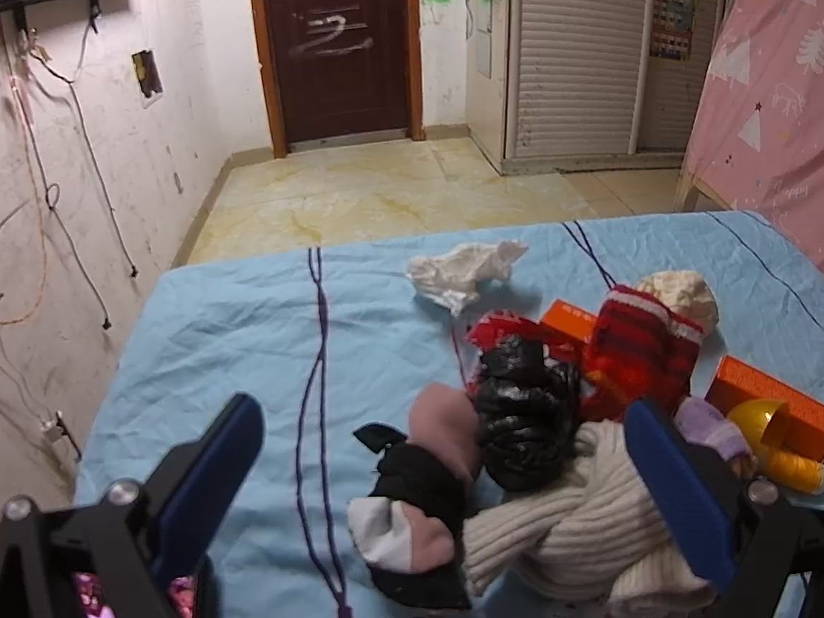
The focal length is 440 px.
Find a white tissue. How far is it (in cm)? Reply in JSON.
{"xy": [445, 278], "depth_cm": 26.5}
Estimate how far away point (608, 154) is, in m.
2.181
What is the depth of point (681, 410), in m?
0.171
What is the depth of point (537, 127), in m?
2.015
